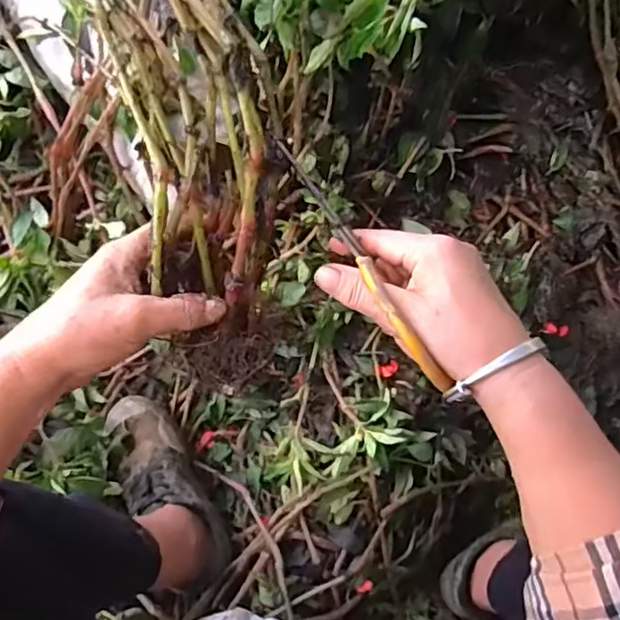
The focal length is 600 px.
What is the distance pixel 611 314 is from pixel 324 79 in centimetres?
47.5

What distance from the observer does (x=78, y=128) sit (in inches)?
26.88

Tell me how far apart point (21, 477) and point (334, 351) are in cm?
37.0

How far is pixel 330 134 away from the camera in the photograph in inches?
27.37

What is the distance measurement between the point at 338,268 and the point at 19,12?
0.600 meters

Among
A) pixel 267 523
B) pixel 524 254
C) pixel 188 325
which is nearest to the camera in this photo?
pixel 188 325

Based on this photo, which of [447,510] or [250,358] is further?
[447,510]

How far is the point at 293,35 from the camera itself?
538mm

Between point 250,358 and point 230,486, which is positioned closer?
point 250,358

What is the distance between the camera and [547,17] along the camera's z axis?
0.676m

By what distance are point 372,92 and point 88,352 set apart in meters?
0.480

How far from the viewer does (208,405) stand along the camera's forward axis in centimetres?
79.0

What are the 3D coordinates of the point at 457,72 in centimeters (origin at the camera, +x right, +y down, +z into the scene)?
(16.7, -26.7, 67.1)

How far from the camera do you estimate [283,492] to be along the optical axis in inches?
28.63

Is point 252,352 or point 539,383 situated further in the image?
point 252,352

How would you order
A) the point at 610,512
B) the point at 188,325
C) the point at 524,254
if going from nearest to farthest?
the point at 610,512 < the point at 188,325 < the point at 524,254

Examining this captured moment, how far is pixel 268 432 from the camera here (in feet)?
2.492

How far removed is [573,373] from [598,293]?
113 mm

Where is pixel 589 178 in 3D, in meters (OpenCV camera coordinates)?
(0.352, -0.164, 0.745)

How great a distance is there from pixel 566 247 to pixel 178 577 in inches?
24.20

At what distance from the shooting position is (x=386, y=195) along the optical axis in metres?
0.744

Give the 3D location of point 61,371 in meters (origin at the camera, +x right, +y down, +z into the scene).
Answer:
(-0.138, 0.035, 0.335)

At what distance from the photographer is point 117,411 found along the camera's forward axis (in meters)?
0.739
